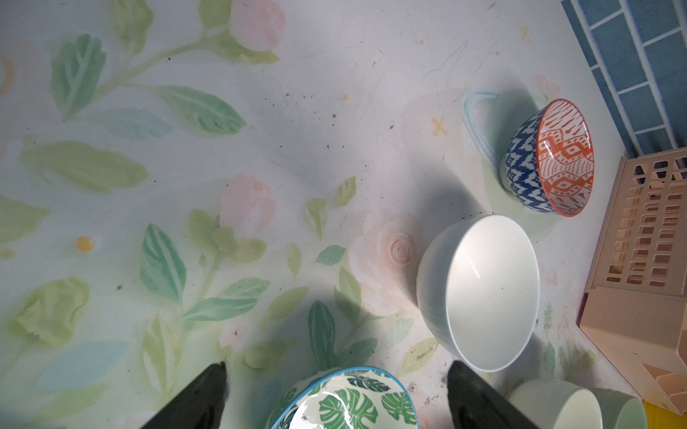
The surface at (270,103) and the surface at (462,266): distance? Measure in centimeters. 23.5
The surface at (207,234) and the surface at (373,105): distance? Measure in centimeters. 17.5
The surface at (575,176) and the surface at (219,350): distance? Measure in centimeters. 41.5
What is the depth value of the surface at (207,234)? Measure in centimeters. 16.8
Find the distance between the surface at (575,176) and the camera. Measure in centimeters. 29.1
Of the surface at (603,31) and the surface at (270,103), which is a longer way from the camera? surface at (603,31)
the depth at the surface at (462,266)? Measure in centimeters. 25.4
